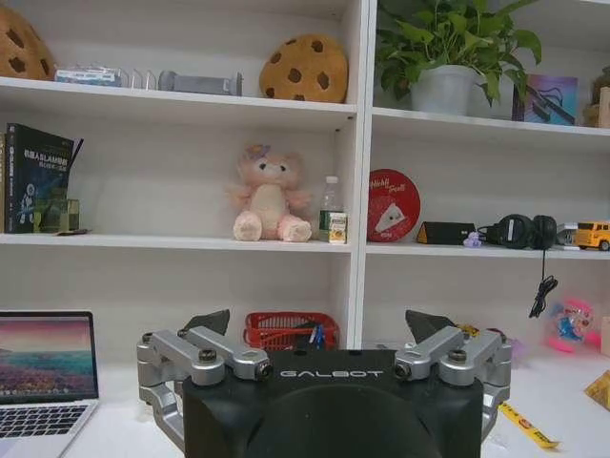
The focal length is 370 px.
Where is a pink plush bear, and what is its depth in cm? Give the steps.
Position in the image: (270, 176)
Endpoints: (230, 193), (308, 193)
Apparent span = 308 - 230 = 78 px
True span ≈ 21.6 cm
Distance from the camera = focal length × true span / apparent span = 370 × 21.6 / 78 = 102.5 cm
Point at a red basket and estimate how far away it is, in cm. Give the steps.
Position in the image: (270, 331)
Endpoints: (244, 331), (338, 331)
Apparent span = 338 - 244 = 94 px
True span ≈ 25.5 cm
Distance from the camera = focal length × true span / apparent span = 370 × 25.5 / 94 = 100.4 cm
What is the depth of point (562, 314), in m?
1.28
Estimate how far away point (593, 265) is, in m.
1.32
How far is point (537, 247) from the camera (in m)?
1.08
